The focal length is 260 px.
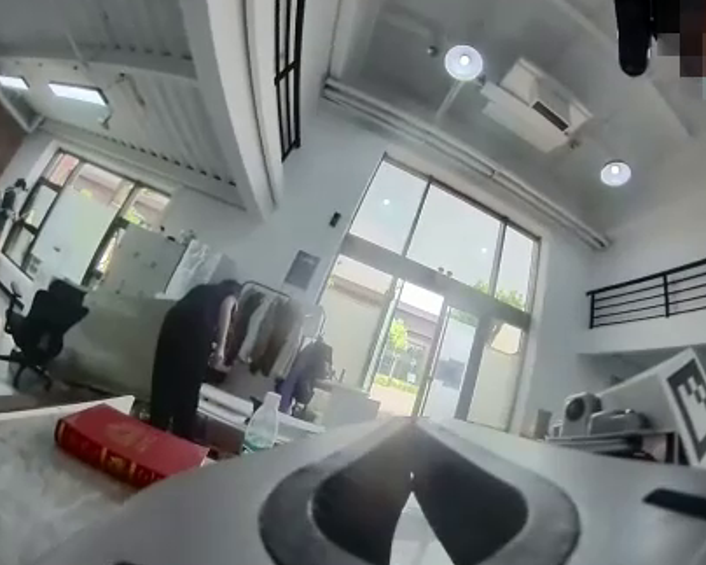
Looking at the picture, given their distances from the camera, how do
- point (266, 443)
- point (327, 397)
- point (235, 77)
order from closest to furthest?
point (266, 443), point (235, 77), point (327, 397)

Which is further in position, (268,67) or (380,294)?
(380,294)

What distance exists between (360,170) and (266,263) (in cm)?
167.6

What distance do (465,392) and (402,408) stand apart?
87.7 cm

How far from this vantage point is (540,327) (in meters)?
3.090

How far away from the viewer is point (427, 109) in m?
3.125

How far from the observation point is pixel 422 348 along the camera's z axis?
320.5cm

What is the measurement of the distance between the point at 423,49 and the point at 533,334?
401.3 cm

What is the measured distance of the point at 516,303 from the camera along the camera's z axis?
346.5 cm

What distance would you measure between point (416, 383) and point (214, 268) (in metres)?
2.704

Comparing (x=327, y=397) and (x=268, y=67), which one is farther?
(x=327, y=397)

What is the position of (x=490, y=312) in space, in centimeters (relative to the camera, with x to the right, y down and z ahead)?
(194.4, 42.8, 340.0)

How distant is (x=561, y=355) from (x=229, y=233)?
4724mm

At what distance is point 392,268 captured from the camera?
335.8cm

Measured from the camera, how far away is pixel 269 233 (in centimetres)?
303.5

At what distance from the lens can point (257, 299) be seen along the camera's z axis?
8.907 ft

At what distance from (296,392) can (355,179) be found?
2.597 m

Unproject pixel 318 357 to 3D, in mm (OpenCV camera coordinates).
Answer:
(-357, 757, 2640)

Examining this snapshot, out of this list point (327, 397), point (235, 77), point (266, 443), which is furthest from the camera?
point (327, 397)

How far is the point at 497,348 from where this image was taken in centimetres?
327.8

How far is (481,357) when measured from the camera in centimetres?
322.0

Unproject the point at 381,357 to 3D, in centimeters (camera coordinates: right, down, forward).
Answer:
(33.5, 91.9, 312.1)
